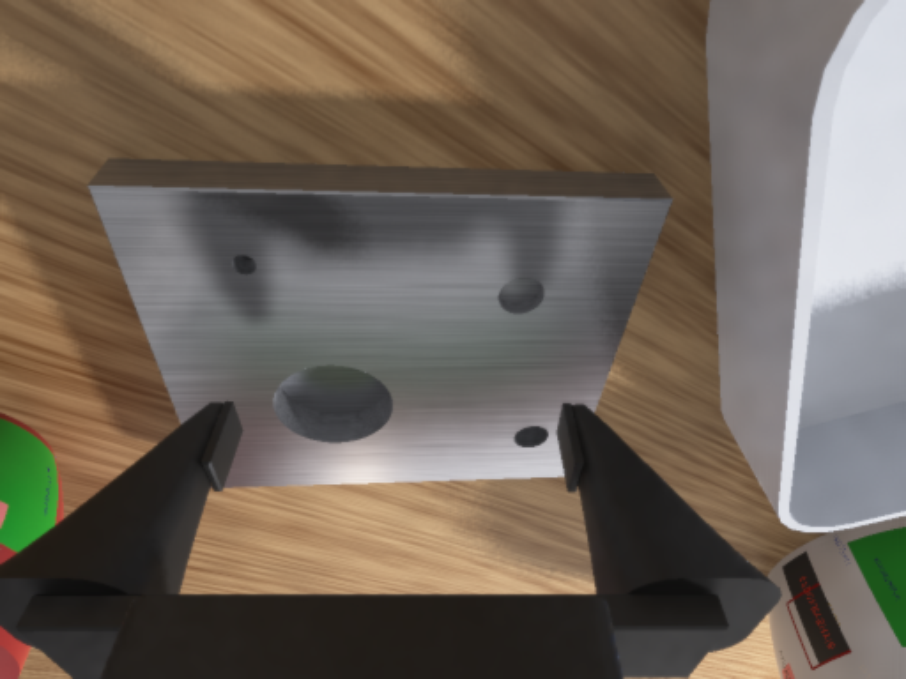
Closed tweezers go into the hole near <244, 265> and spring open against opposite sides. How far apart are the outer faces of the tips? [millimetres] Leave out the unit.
6
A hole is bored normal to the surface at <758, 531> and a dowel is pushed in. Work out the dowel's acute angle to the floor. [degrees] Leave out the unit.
90
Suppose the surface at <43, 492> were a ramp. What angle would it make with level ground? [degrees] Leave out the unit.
73
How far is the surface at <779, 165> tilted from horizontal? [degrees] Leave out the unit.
90
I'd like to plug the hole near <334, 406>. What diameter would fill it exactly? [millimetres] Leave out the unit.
35
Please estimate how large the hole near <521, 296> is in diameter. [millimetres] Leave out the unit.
12
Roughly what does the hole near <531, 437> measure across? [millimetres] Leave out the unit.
11
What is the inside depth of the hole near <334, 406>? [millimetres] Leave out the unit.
12
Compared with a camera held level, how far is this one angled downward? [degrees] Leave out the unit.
47
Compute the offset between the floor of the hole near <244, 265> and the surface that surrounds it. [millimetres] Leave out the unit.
6
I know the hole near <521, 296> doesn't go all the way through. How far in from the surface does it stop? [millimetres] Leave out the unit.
4
